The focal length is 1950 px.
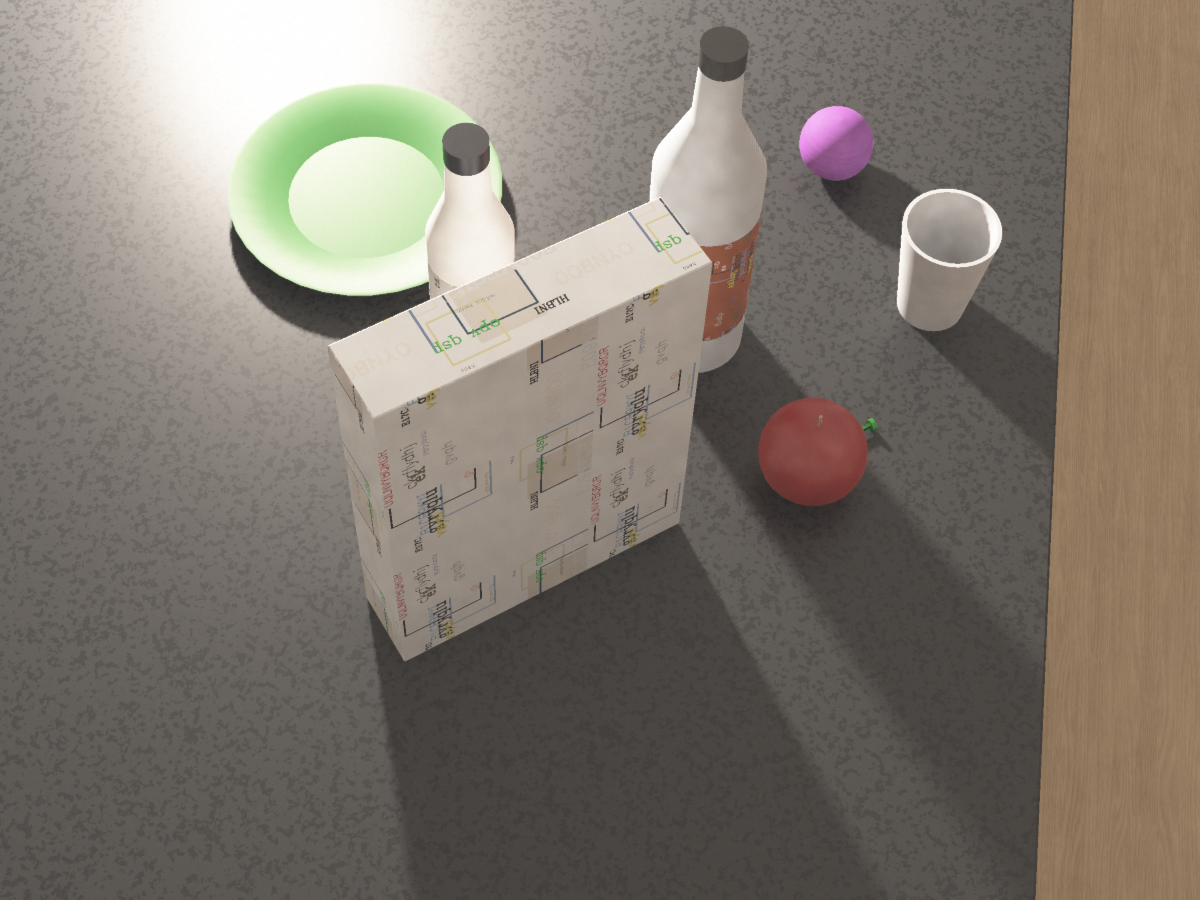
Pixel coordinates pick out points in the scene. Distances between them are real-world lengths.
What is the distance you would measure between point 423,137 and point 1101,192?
1271 millimetres

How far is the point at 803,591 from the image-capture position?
1.33m

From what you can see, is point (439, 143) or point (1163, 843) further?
point (1163, 843)

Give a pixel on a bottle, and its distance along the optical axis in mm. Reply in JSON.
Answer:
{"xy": [717, 186], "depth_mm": 1254}

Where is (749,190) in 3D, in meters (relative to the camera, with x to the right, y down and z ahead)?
(0.097, -0.169, 1.266)

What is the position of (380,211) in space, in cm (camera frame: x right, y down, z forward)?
(-16.8, -18.2, 148.8)

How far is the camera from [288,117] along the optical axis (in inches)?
59.84

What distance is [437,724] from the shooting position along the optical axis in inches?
50.00

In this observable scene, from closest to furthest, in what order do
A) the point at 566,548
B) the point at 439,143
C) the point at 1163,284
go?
the point at 566,548 < the point at 439,143 < the point at 1163,284

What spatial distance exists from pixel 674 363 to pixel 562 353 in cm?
10.3

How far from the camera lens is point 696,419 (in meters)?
1.40

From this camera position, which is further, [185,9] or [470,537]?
[185,9]

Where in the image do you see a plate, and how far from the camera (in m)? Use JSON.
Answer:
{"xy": [346, 186], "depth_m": 1.500}

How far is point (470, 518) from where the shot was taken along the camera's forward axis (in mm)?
1185

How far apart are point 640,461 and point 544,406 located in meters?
0.14

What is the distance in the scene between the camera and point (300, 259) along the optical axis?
145.2 centimetres

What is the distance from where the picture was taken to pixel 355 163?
1.51 meters

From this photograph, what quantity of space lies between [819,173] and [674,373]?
0.38 m

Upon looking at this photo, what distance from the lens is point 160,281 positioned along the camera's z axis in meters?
1.45
